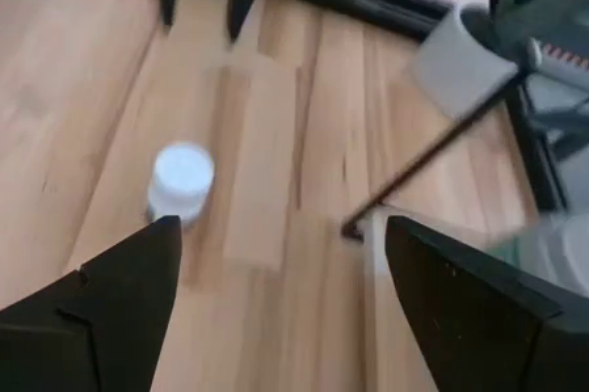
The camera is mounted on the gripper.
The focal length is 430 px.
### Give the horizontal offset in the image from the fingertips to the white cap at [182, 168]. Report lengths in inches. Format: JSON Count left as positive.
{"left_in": 1.9}

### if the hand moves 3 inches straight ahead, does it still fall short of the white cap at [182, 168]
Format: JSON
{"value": true}

